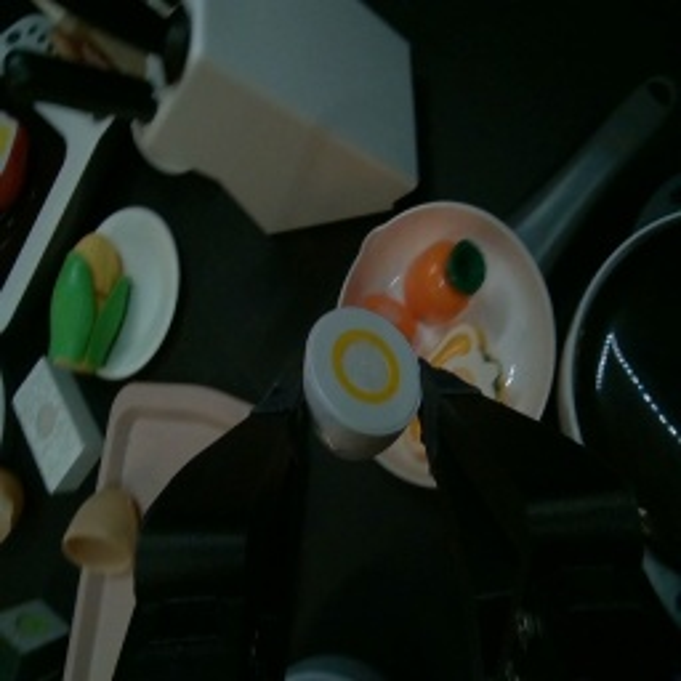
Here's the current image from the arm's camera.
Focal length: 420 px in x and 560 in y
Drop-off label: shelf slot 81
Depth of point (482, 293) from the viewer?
25cm

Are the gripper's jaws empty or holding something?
Holding something.

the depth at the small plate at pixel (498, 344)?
24cm

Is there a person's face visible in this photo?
No, there isn't.

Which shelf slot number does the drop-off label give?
The label gives shelf slot 81.

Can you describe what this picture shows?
A black gripper holds a white cylindrical object with a yellow ring on its end above a dark surface scattered with toy food, plates, a pan and a pale block with black handles sticking out.

